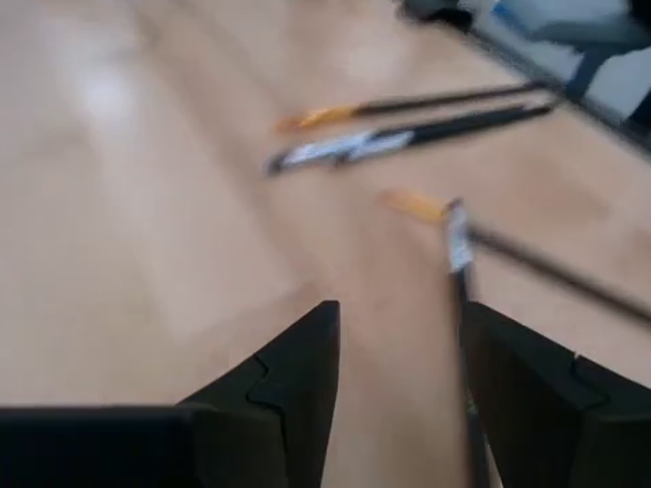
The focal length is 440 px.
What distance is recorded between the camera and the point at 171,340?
133 millimetres

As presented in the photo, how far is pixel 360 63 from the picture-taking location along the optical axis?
264 mm

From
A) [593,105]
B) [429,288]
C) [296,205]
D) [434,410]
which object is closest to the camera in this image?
[434,410]

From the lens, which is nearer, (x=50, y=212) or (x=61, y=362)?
(x=61, y=362)

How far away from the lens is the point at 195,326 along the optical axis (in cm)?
13.7

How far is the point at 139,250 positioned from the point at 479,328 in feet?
0.385

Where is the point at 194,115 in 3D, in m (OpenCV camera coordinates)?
(-0.061, -0.060, 0.213)

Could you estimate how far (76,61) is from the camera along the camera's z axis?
23.8 cm

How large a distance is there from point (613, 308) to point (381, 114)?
0.141 m

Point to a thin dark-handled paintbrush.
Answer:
(460, 312)

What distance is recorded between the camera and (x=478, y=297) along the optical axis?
0.492 feet

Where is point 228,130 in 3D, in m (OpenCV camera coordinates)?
(-0.044, -0.052, 0.206)

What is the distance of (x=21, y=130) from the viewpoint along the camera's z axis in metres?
0.196

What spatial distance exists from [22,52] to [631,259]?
0.308m

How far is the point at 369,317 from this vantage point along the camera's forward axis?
14.2 cm

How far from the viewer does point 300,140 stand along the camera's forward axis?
0.676 feet

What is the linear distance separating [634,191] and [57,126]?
26.5 centimetres
